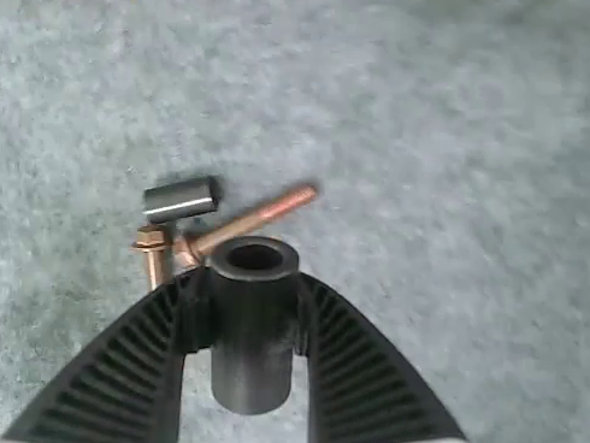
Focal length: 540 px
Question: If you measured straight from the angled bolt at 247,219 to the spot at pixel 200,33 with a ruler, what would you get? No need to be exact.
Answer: 9 centimetres

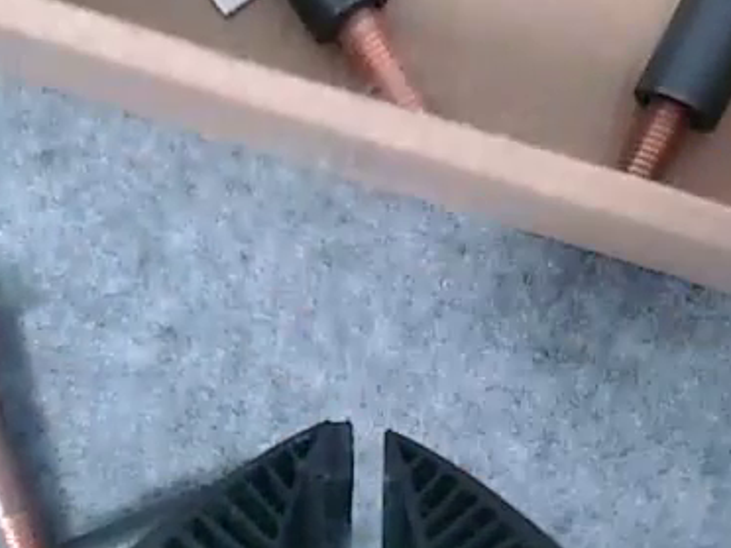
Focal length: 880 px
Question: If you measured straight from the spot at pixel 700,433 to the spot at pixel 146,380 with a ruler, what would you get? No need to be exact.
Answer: 12 centimetres

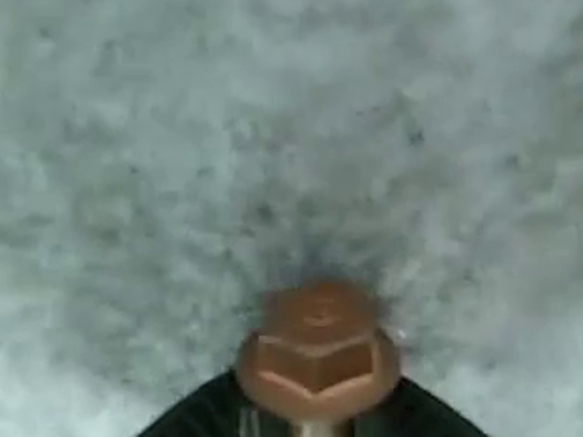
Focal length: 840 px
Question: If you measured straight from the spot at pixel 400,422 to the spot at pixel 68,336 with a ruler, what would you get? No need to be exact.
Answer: 5 centimetres

